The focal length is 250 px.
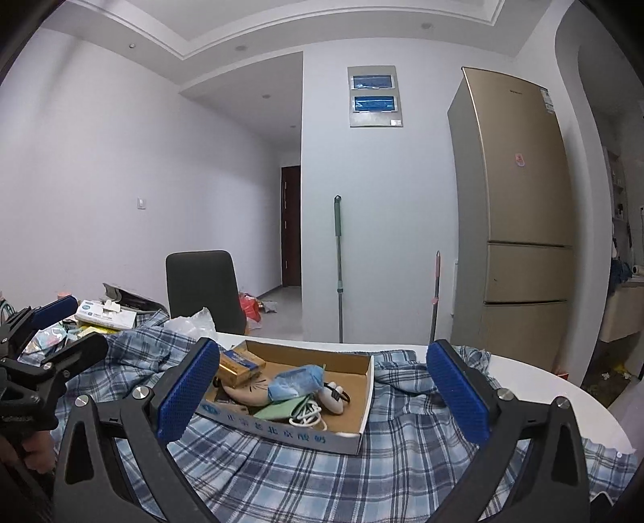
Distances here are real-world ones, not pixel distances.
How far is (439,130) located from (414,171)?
0.334 metres

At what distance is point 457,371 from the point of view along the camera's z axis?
0.267 ft

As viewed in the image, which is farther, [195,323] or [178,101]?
[178,101]

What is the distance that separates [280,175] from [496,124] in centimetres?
393.9

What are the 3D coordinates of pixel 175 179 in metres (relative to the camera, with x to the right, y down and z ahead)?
(-1.326, -0.814, 1.874)

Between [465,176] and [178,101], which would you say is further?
[178,101]

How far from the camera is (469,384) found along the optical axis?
2.85 inches

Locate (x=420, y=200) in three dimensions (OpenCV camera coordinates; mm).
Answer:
(578, -391, 1310)

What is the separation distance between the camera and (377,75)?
123.3 centimetres

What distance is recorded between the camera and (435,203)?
1.290 m

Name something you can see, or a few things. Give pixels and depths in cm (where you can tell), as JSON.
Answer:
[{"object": "shallow cardboard box", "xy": [282, 427], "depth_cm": 23.0}, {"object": "white cable", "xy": [308, 416]}, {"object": "light-blue mask pack", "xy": [296, 380], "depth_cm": 29.6}, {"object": "tan carton", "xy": [238, 368], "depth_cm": 30.6}, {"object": "fridge", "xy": [519, 225], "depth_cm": 75.6}, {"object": "blue plaid cloth", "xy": [403, 463], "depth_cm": 19.1}]

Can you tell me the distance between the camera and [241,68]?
59.16 inches

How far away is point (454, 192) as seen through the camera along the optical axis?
1248 millimetres

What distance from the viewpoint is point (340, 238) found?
145.6 centimetres

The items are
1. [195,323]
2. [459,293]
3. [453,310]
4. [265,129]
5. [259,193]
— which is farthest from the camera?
[259,193]

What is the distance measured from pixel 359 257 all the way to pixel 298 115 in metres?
2.272

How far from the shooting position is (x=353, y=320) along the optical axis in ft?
4.897

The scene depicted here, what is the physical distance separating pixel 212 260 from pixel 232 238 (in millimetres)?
1930
